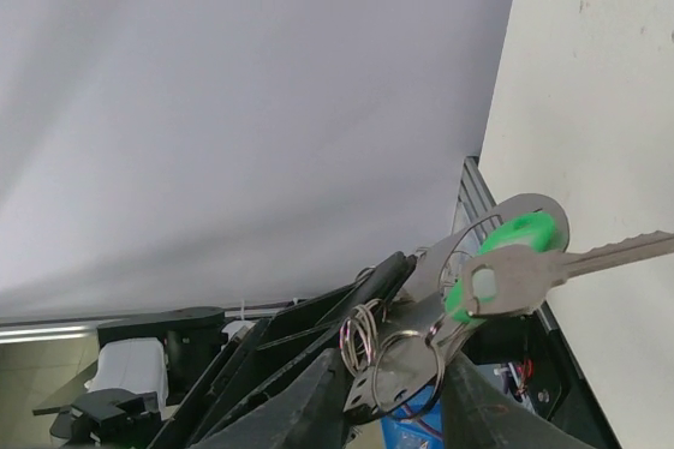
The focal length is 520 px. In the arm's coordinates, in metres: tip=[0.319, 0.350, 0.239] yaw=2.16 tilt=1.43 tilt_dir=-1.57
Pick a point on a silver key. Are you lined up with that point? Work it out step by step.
Silver key: pixel (525, 273)
Spot straight below the gripper: right of the picture
Offset right in the picture ~ -0.003 m
Offset up in the picture ~ 0.022 m
Picture right, in the arm's axes = (cos(yaw), sin(yaw)) = (cos(2.16), sin(2.16)) = (-0.556, 0.831)
Picture up, in the arm's axes = (-sin(yaw), cos(yaw)) = (-0.831, -0.556)
Move = offset right * picture right + offset up * picture up = -0.003 * (-0.556, 0.831) + 0.022 * (-0.831, -0.556) = (-0.017, -0.015) m
Target = tip + move = (0.319, 0.350) + (-0.017, -0.015) = (0.302, 0.335) m
Length of the move = sqrt((-0.017)**2 + (-0.015)**2) = 0.023 m
Lined up (within 0.02 m)? 0.023 >= 0.02, so no
